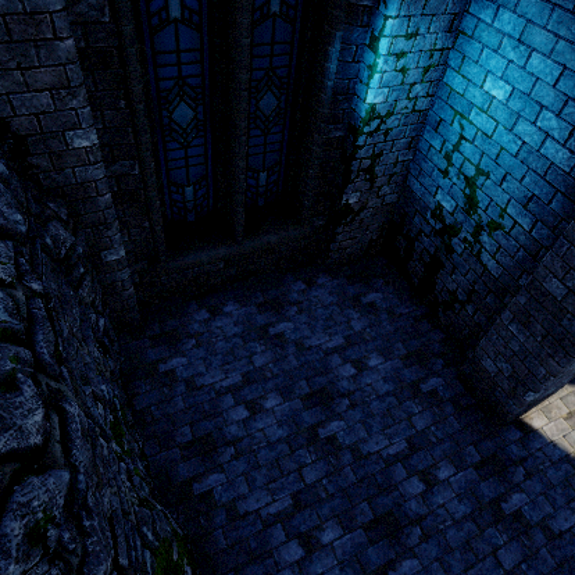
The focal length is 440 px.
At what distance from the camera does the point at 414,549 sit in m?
4.79

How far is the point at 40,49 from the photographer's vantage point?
3102mm

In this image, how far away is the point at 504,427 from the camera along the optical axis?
5688 mm

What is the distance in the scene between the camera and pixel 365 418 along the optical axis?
5580 millimetres

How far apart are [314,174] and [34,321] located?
12.1 feet

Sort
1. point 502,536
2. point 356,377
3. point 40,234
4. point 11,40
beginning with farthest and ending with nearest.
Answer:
point 356,377 > point 502,536 > point 40,234 > point 11,40

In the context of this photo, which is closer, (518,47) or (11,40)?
(11,40)

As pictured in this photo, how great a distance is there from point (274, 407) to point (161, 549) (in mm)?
2152

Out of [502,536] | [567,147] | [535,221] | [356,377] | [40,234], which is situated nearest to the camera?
[40,234]

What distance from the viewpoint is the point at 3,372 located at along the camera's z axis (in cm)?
224

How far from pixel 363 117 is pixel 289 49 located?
3.65 ft

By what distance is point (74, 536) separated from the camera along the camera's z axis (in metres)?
2.20

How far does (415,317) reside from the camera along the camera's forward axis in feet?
21.7

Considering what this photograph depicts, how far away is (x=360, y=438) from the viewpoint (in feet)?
17.8

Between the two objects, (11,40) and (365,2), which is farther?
(365,2)

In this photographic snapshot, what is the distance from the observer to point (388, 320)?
257 inches

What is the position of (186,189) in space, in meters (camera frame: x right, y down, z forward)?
(-1.25, -1.24, 5.45)

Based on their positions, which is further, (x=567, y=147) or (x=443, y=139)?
(x=443, y=139)

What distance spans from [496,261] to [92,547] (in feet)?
15.6

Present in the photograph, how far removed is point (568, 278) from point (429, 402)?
241 cm

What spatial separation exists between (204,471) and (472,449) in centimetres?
312

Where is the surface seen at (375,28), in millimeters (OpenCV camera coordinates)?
(900, -2644, 4275)

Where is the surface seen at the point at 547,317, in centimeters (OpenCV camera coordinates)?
(258, 28, 444)
